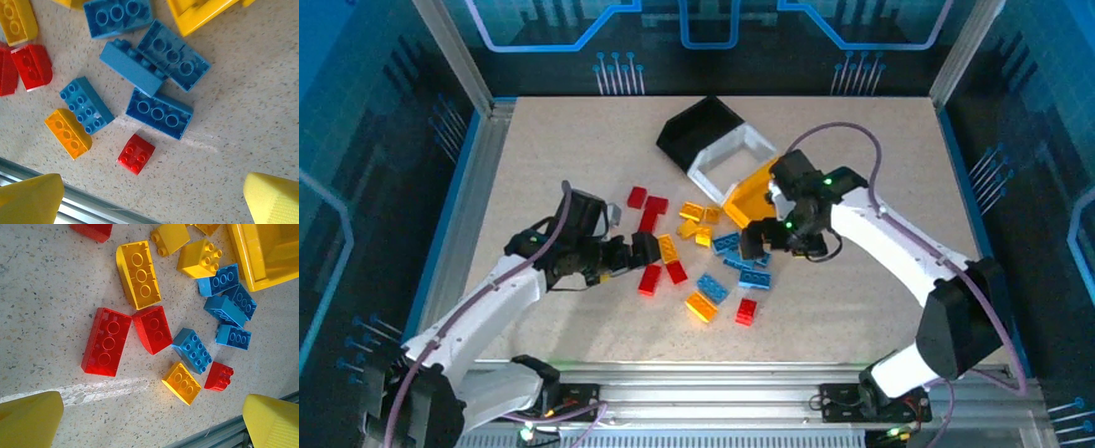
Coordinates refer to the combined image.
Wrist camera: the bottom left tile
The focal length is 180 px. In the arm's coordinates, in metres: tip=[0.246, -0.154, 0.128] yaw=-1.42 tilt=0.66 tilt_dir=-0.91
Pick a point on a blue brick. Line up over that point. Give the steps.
Blue brick: at (193, 350)
Where the gripper would land: (95, 358)
Offset right in the picture ≈ 0.133 m
Offset up in the picture ≈ -0.012 m, ignoring height (the point only appears above the landing spot because of the viewpoint)
Picture right, in the arm's axes = (cos(yaw), sin(yaw)) = (cos(-1.42), sin(-1.42)) = (0.150, -0.989)
Picture up, in the arm's axes = (-sin(yaw), cos(yaw)) = (0.989, 0.150)
Move = offset right · picture right + offset up · picture up = 0.133 · (0.150, -0.989) + (-0.012) · (0.989, 0.150) = (0.008, -0.133) m
Target = tip + move = (0.246, -0.154) + (0.008, -0.133) = (0.254, -0.287) m
Distance to move = √(0.008² + (-0.133)²) = 0.133 m
Already lined up (within 0.02 m)? 0.133 ≥ 0.02, so no
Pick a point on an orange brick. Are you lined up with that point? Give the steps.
Orange brick: at (182, 383)
Where the gripper would land: (95, 358)
Offset right in the picture ≈ 0.112 m
Offset up in the picture ≈ -0.053 m
Picture right, in the arm's axes = (cos(yaw), sin(yaw)) = (cos(-1.42), sin(-1.42)) = (0.150, -0.989)
Picture up, in the arm's axes = (-sin(yaw), cos(yaw)) = (0.989, 0.150)
Move = offset right · picture right + offset up · picture up = 0.112 · (0.150, -0.989) + (-0.053) · (0.989, 0.150) = (-0.036, -0.119) m
Target = tip + move = (0.246, -0.154) + (-0.036, -0.119) = (0.210, -0.273) m
Distance to move = √((-0.036)² + (-0.119)²) = 0.124 m
Lined up (within 0.02 m)? 0.124 ≥ 0.02, so no
